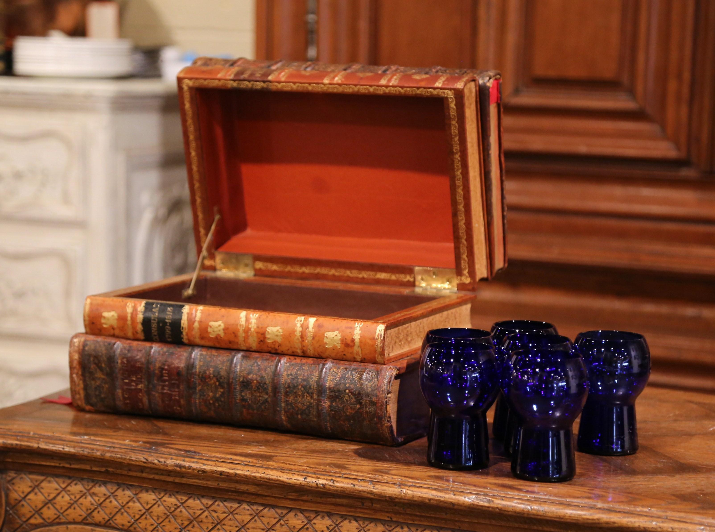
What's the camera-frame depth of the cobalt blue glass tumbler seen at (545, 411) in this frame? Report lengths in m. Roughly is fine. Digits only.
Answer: 1.48
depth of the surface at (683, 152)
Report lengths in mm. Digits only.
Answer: 2222
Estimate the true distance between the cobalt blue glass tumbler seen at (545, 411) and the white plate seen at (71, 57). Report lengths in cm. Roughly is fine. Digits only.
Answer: 125
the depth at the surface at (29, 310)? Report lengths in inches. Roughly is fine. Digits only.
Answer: 95
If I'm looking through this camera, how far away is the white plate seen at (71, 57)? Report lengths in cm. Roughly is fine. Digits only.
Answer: 240
